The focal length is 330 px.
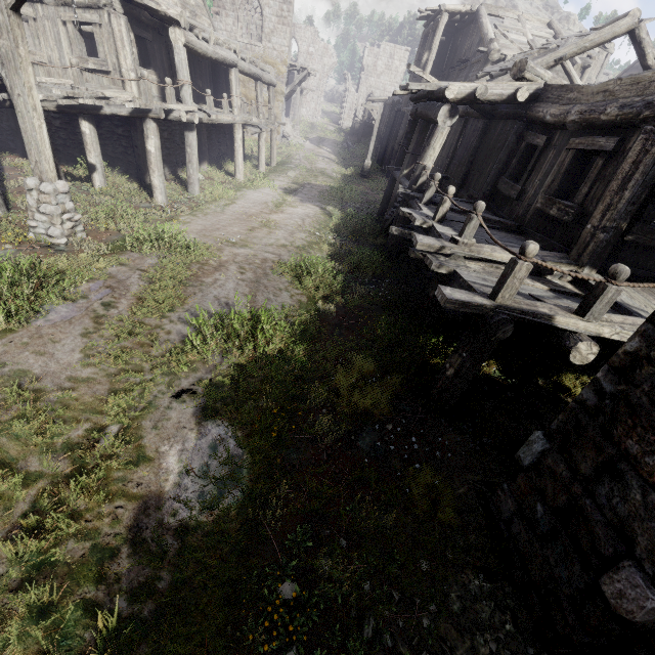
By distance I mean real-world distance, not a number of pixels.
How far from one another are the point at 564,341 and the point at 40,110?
969cm

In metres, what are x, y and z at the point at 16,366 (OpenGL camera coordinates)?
(-3.78, -0.48, -3.99)

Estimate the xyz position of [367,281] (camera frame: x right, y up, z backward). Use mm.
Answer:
(1073, 1209, -8695)

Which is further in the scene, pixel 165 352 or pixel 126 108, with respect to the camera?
pixel 126 108

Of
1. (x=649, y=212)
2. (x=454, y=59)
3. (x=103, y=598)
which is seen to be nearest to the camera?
(x=103, y=598)

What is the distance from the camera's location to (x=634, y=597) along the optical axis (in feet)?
7.11

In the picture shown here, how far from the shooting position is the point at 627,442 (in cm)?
241

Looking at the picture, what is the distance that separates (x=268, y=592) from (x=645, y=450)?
3088 millimetres

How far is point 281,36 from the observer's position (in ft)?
86.4

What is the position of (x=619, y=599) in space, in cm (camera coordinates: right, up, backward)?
(201, -187, -225)

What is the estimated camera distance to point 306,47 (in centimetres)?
4525

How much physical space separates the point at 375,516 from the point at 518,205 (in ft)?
26.8

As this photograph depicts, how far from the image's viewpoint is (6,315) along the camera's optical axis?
470 cm

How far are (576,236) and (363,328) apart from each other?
4.32 metres

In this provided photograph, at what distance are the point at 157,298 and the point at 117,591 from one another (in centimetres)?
442

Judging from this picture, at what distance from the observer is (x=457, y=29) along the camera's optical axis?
23.4m

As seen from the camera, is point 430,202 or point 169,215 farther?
point 169,215

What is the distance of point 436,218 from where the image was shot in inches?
285

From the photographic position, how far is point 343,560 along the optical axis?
3082mm

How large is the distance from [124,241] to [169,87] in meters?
6.02

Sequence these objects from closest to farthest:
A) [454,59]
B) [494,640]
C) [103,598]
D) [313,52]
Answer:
[103,598], [494,640], [454,59], [313,52]

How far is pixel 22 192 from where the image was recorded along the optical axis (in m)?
9.37

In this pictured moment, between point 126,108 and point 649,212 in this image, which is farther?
point 126,108
